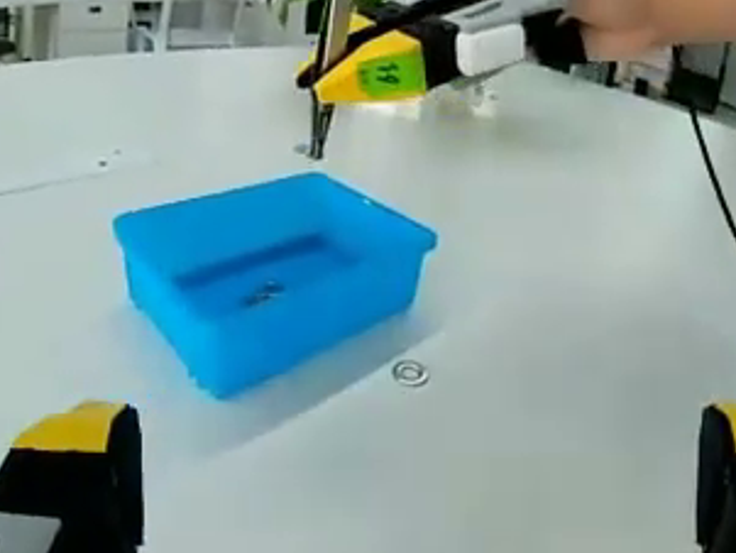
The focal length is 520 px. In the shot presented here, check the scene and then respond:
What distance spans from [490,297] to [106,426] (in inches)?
11.91

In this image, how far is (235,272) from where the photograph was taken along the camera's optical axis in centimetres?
34.0

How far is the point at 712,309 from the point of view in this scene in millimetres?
372

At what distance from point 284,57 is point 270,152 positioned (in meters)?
0.67

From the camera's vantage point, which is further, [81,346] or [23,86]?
[23,86]

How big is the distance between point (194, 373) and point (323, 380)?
68 millimetres

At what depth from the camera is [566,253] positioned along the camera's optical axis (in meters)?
0.44

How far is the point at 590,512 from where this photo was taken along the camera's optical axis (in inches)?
8.23

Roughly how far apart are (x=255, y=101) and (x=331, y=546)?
667 mm

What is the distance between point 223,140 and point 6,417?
1.407ft

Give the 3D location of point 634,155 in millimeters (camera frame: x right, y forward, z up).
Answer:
(463, 793, 198)

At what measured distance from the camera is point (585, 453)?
0.24 meters

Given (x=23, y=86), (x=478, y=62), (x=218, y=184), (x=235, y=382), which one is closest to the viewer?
(x=478, y=62)

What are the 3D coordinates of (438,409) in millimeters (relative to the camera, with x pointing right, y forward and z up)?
(36, 265, -71)

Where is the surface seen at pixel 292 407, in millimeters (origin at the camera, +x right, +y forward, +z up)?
(-38, 254, -67)

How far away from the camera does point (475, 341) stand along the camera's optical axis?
319 millimetres

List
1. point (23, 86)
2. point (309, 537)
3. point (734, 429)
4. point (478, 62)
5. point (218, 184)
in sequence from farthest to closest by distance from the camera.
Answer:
point (23, 86) > point (218, 184) > point (478, 62) > point (309, 537) > point (734, 429)

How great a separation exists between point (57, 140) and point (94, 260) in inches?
10.41

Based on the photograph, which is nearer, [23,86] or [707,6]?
[707,6]

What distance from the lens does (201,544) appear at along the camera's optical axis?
17.9 cm

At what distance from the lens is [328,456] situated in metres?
0.23

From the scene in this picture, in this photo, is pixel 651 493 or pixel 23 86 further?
pixel 23 86

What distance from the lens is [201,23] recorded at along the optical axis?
7.656 ft
